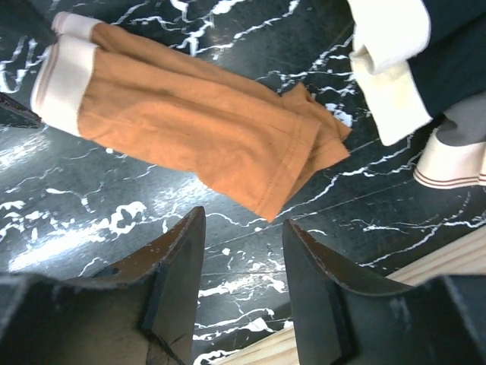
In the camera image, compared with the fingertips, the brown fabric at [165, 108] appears higher.
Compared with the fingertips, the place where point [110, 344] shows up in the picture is lower.
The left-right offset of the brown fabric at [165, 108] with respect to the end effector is 5.5 centimetres to the left.
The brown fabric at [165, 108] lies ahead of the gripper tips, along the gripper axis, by 9.8 centimetres.
